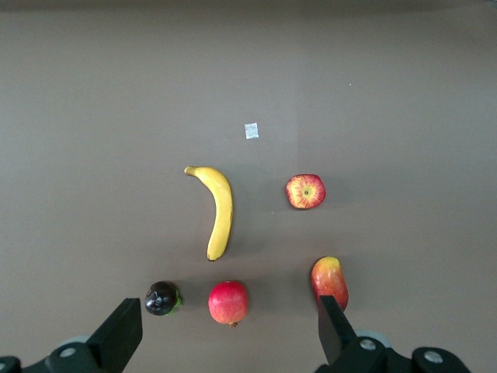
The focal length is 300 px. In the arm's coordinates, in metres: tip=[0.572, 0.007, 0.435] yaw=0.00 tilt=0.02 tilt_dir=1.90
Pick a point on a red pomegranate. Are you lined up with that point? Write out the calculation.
Red pomegranate: at (229, 301)
Spot straight below the gripper: (248, 206)
Offset right in the image ~ -0.037 m
Offset up in the image ~ -0.168 m
Image right, in the arm's axes = (cos(yaw), sin(yaw)) = (cos(0.00), sin(0.00)) = (1.000, 0.000)
Image up, in the arm's axes = (-sin(yaw), cos(yaw)) = (0.000, 1.000)
Move = offset right * image right + offset up * image up = -0.037 * (1.000, 0.000) + (-0.168) * (0.000, 1.000) = (-0.037, -0.168) m
Goal = tip + move = (0.572, 0.007) + (-0.037, -0.168) = (0.535, -0.161) m
Distance to move = sqrt((-0.037)**2 + (-0.168)**2) = 0.172 m
Lined up (within 0.02 m)? 0.172 >= 0.02, so no
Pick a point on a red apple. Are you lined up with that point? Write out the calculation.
Red apple: at (304, 191)
Spot straight below the gripper: (248, 206)
Offset right in the image ~ 0.105 m
Offset up in the image ~ 0.032 m
Image right, in the arm's axes = (cos(yaw), sin(yaw)) = (cos(0.00), sin(0.00)) = (1.000, 0.000)
Image up, in the arm's axes = (-sin(yaw), cos(yaw)) = (0.000, 1.000)
Move = offset right * image right + offset up * image up = 0.105 * (1.000, 0.000) + 0.032 * (0.000, 1.000) = (0.105, 0.032) m
Goal = tip + move = (0.572, 0.007) + (0.105, 0.032) = (0.677, 0.039) m
Distance to move = sqrt(0.105**2 + 0.032**2) = 0.110 m
Lined up (within 0.02 m)? 0.110 >= 0.02, so no
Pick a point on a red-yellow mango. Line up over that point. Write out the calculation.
Red-yellow mango: at (328, 281)
Spot straight below the gripper: (248, 206)
Offset right in the image ~ 0.149 m
Offset up in the image ~ -0.137 m
Image right, in the arm's axes = (cos(yaw), sin(yaw)) = (cos(0.00), sin(0.00)) = (1.000, 0.000)
Image up, in the arm's axes = (-sin(yaw), cos(yaw)) = (0.000, 1.000)
Move = offset right * image right + offset up * image up = 0.149 * (1.000, 0.000) + (-0.137) * (0.000, 1.000) = (0.149, -0.137) m
Goal = tip + move = (0.572, 0.007) + (0.149, -0.137) = (0.721, -0.130) m
Distance to move = sqrt(0.149**2 + (-0.137)**2) = 0.202 m
Lined up before the move (within 0.02 m)? 0.202 >= 0.02, so no
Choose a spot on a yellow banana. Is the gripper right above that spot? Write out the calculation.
Yellow banana: at (217, 210)
Spot straight below the gripper: (248, 206)
Offset right in the image ~ -0.058 m
Offset up in the image ~ -0.004 m
Image right, in the arm's axes = (cos(yaw), sin(yaw)) = (cos(0.00), sin(0.00)) = (1.000, 0.000)
Image up, in the arm's axes = (-sin(yaw), cos(yaw)) = (0.000, 1.000)
Move = offset right * image right + offset up * image up = -0.058 * (1.000, 0.000) + (-0.004) * (0.000, 1.000) = (-0.058, -0.004) m
Goal = tip + move = (0.572, 0.007) + (-0.058, -0.004) = (0.514, 0.003) m
Distance to move = sqrt((-0.058)**2 + (-0.004)**2) = 0.058 m
Lined up (within 0.02 m)? 0.058 >= 0.02, so no
